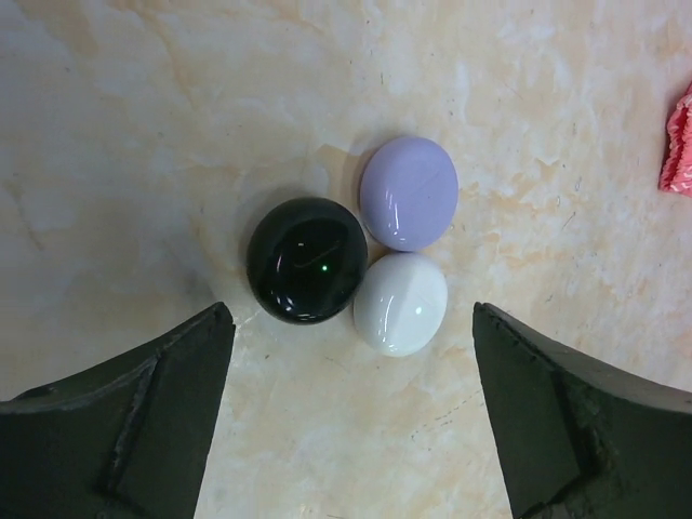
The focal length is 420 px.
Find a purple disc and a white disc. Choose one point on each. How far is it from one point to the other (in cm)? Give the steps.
Purple disc: pixel (409, 186), depth: about 17.2 cm
White disc: pixel (400, 305), depth: about 18.1 cm
Gap across the image: about 4.9 cm
Depth gap = 18.1 - 17.2 = 0.9 cm
Total distance = sqrt(gap across the image^2 + depth gap^2) = sqrt(4.9^2 + 0.9^2) = 5.0 cm
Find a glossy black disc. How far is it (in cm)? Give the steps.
Pixel: (308, 249)
Opposite edges: (307, 198), (307, 323)
Size in pixels = 323 - 198 = 125 px
True size: about 4.6 cm
Distance = focal length * true size / size in pixels = 420 * 4.6 / 125 = 15.5 cm
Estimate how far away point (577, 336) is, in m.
0.334
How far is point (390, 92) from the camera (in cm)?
18.2
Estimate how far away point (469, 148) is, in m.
0.218
